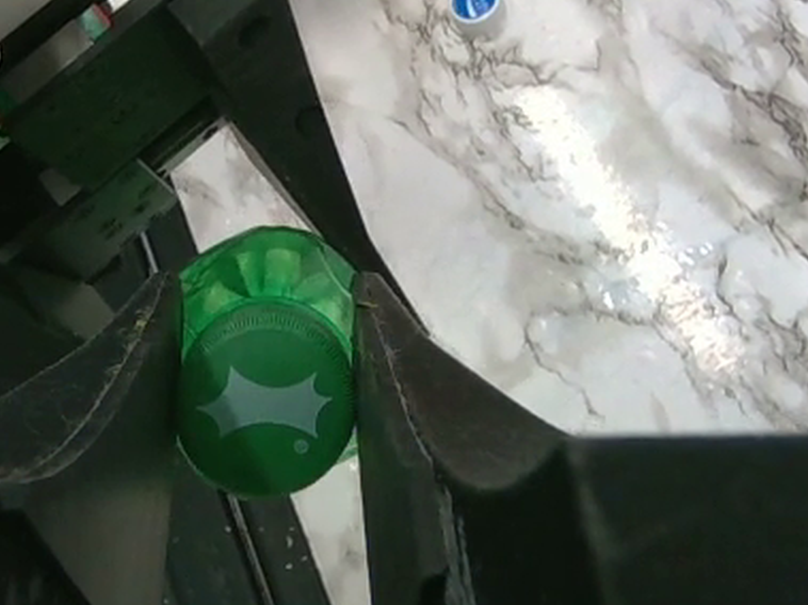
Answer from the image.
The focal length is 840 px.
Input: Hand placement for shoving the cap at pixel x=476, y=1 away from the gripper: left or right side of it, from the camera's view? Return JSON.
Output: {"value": "left"}
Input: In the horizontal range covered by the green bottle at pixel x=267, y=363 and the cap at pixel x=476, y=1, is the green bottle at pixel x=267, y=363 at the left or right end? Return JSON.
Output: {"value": "left"}
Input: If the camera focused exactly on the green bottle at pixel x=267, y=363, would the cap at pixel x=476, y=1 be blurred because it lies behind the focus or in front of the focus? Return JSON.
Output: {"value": "behind the focus"}
